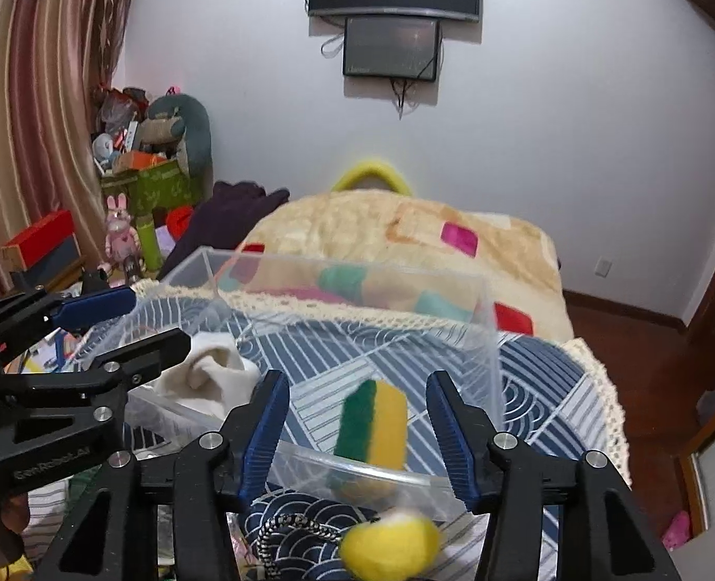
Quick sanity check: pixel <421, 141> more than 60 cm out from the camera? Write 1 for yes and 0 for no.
1
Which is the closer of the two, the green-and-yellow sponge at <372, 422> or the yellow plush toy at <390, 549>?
the yellow plush toy
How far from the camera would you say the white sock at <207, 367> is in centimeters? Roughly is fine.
17 cm
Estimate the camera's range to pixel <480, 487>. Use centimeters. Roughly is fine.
6 cm
